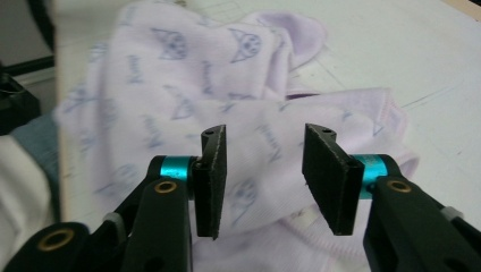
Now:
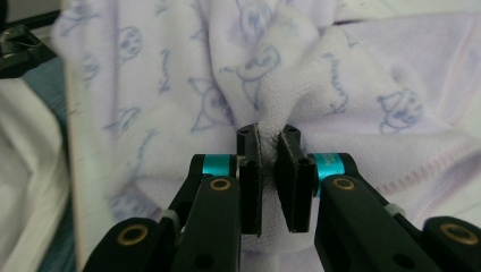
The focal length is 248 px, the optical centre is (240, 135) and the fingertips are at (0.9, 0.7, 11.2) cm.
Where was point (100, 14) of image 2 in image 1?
[96, 97]
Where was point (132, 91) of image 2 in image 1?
[121, 151]
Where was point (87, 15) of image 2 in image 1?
[86, 97]
